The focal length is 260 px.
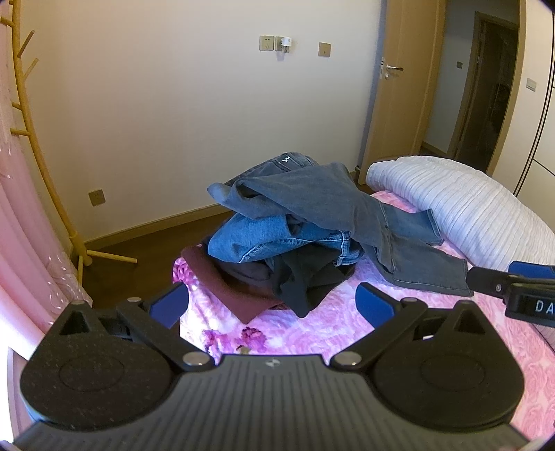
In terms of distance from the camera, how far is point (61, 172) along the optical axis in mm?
952

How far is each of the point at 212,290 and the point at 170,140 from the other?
0.968 meters

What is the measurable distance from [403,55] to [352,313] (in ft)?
5.846

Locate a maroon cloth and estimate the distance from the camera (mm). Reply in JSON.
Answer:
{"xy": [225, 288], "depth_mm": 518}

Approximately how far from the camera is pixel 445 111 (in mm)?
2240

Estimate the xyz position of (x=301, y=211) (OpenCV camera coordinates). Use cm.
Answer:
(4.8, -2.2, 42.2)

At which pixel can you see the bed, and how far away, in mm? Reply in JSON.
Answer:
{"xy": [347, 330], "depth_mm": 510}

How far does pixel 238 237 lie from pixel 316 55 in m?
1.337

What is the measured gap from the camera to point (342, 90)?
1485 mm

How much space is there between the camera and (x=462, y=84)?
1883 millimetres

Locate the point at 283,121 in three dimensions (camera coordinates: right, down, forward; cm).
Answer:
(6.8, -61.7, 145.0)

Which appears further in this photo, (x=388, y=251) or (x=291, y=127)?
(x=291, y=127)

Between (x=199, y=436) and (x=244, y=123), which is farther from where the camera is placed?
(x=244, y=123)

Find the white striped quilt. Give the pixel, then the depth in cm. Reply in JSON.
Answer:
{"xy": [461, 215], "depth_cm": 70.0}

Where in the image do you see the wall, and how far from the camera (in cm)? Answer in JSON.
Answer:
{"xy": [173, 104], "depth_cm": 109.3}

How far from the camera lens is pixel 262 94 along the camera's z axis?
128.1cm

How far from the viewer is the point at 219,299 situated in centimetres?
50.9

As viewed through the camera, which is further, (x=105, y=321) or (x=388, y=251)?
(x=388, y=251)

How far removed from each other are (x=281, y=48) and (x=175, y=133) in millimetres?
733

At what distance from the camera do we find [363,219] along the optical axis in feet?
1.656

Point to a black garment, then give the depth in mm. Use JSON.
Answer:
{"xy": [305, 284], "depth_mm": 438}

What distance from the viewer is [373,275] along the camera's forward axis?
62.4 cm
